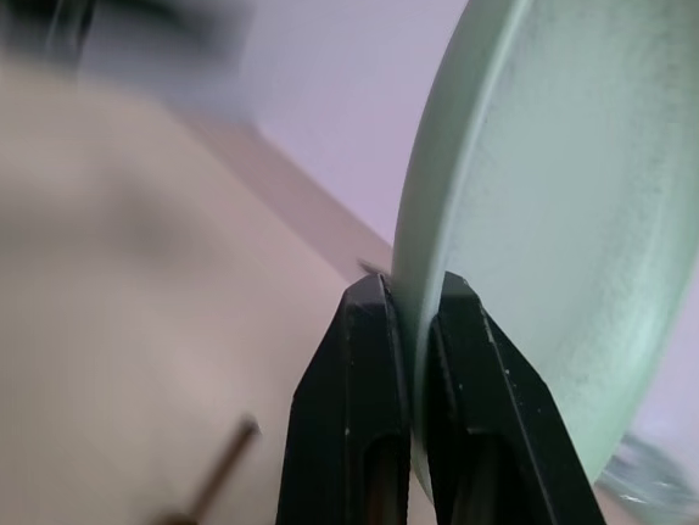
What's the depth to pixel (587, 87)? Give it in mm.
127 mm
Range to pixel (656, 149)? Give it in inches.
6.9 in
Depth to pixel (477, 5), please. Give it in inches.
2.8 in
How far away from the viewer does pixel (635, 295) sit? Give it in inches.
7.5 in
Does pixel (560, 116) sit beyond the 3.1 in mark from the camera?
yes
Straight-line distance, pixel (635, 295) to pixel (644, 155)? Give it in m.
0.056 m
